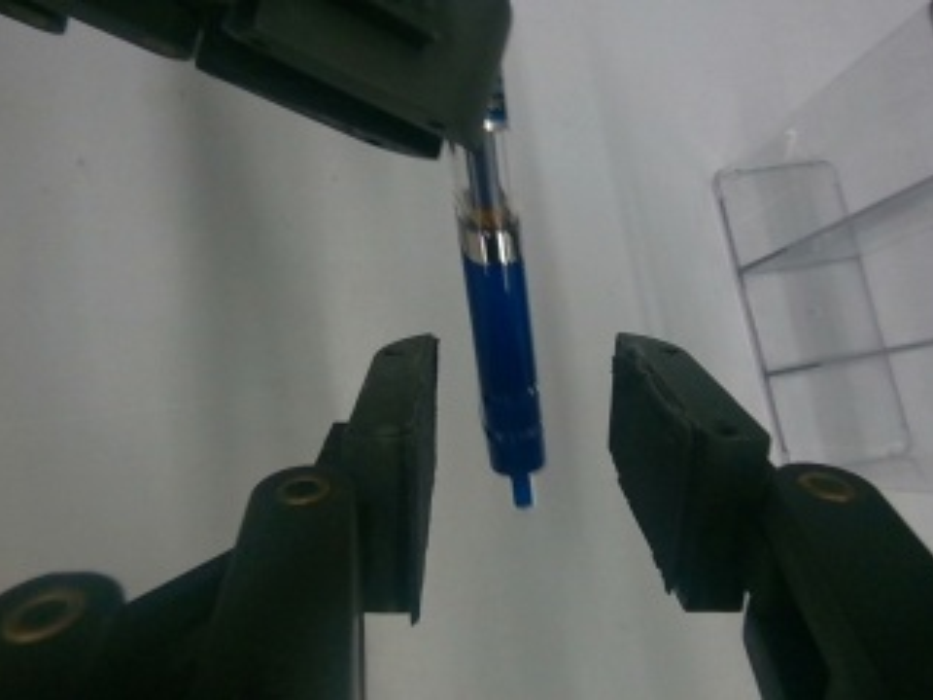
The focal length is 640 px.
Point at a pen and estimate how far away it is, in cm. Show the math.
Pixel: (488, 223)
Endpoints: (466, 301), (527, 294)
Apparent span = √((527 − 466)² + (301 − 294)²) = 61 px
Physical span ≈ 1.1 cm
Distance from the camera = focal length × physical span / apparent span = 640 × 1.1 / 61 = 11.5 cm
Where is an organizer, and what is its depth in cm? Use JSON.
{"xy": [905, 205], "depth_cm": 16.9}
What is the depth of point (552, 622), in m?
0.216
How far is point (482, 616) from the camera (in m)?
0.212
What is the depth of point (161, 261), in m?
0.213
